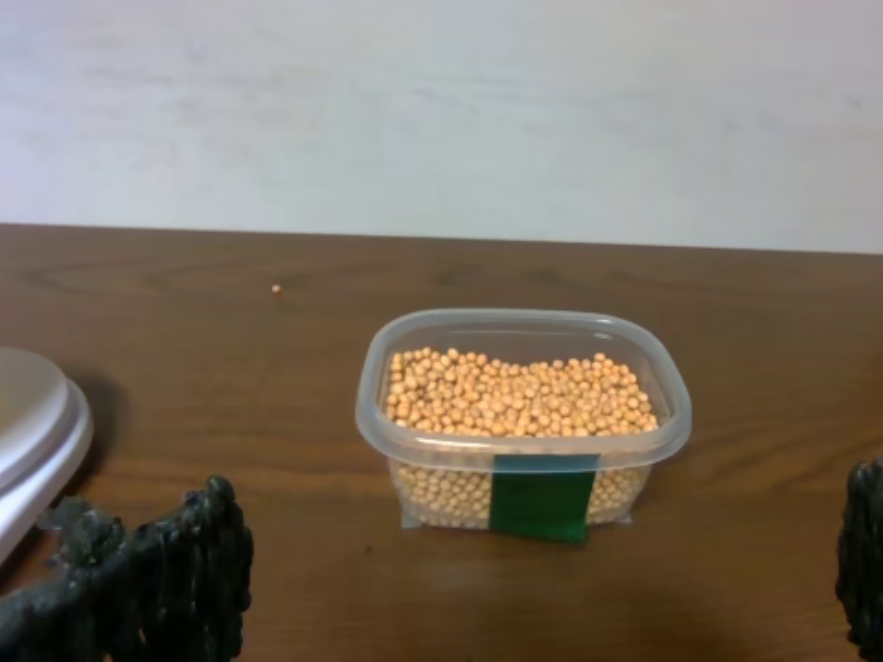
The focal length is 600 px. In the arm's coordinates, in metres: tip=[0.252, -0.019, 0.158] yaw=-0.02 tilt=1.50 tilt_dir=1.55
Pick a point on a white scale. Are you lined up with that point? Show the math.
White scale: at (15, 467)
Going straight down, the gripper lands: below the image
Error right in the image: about -0.227 m
Error up in the image: about 0.136 m
Image right, in the arm's axes = (cos(yaw), sin(yaw)) = (cos(-0.02), sin(-0.02)) = (1.000, -0.020)
Image up, in the arm's axes = (-sin(yaw), cos(yaw)) = (0.020, 1.000)
Move = error right * image right + error up * image up = -0.227 * (1.000, -0.020) + 0.136 * (0.020, 1.000) = (-0.224, 0.141) m
Target = tip + move = (0.252, -0.019) + (-0.224, 0.141) = (0.028, 0.122) m
Length of the move = sqrt((-0.224)^2 + 0.141^2) = 0.265 m
Lined up (within 0.02 m)? 0.265 >= 0.02, so no
